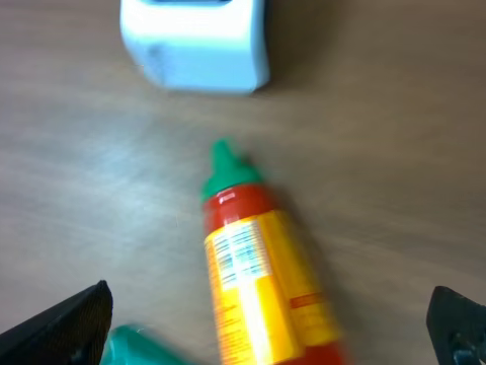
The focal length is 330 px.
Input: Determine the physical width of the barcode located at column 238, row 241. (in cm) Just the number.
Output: 2.6
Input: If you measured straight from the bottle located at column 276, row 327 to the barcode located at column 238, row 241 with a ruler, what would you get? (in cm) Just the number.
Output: 4.9
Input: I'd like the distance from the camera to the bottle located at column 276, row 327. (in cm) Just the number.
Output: 16.7
